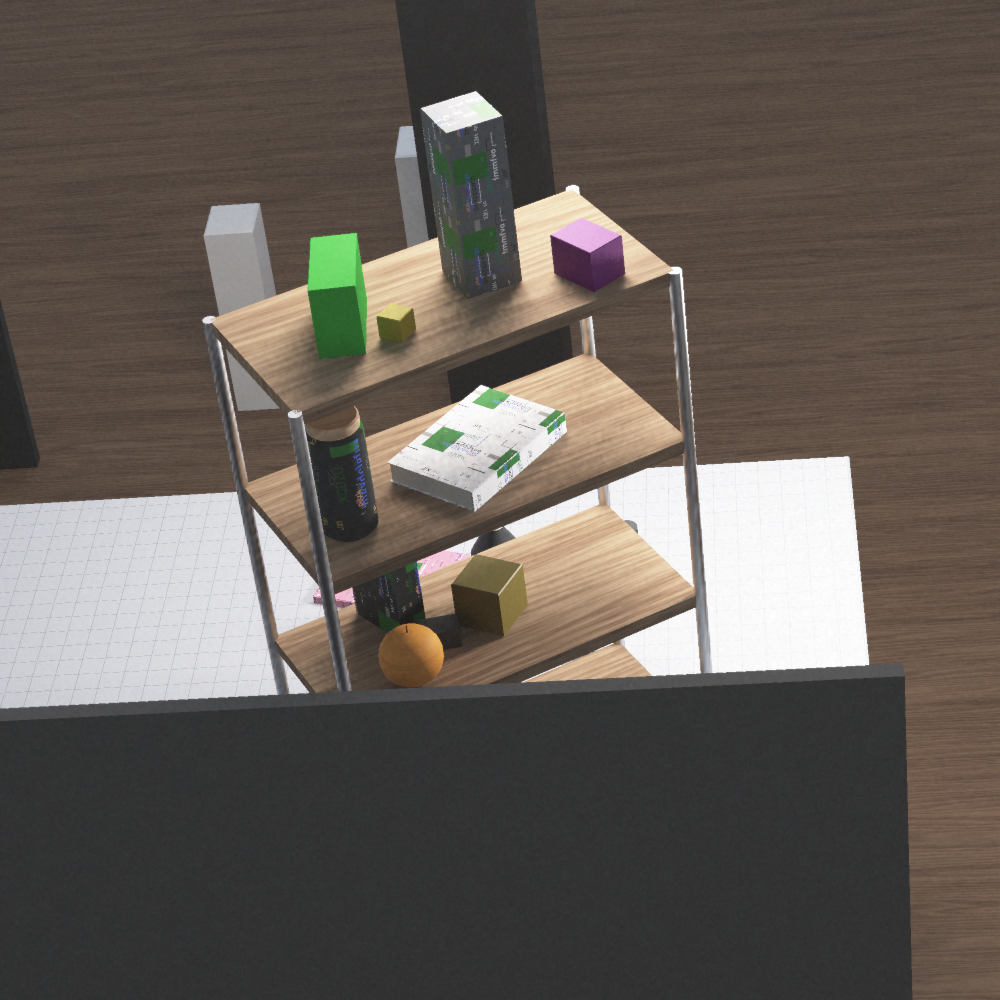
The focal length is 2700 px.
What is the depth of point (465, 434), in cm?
311.1
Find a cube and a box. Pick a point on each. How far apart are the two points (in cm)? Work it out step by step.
Cube: at (396, 323), depth ≈ 289.6 cm
Box: at (337, 296), depth ≈ 285.6 cm
Difference in the image plane ≈ 6.6 cm
Depth difference = 289.6 − 285.6 = 4.0 cm
Straight-line distance = √(difference in the image plane² + depth difference²) = √(6.6² + 4.0²) = 7.7 cm
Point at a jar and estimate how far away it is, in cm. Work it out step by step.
Position in the image: (342, 476)
Opposite edges: (314, 480), (370, 470)
Span in pixels = √((370 − 314)² + (480 − 470)²) = 57 px
Real span ≈ 6.2 cm
Distance = focal length × real span / span in pixels = 2700 × 6.2 / 57 = 293.7 cm
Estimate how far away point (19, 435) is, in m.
5.695
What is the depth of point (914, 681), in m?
4.881
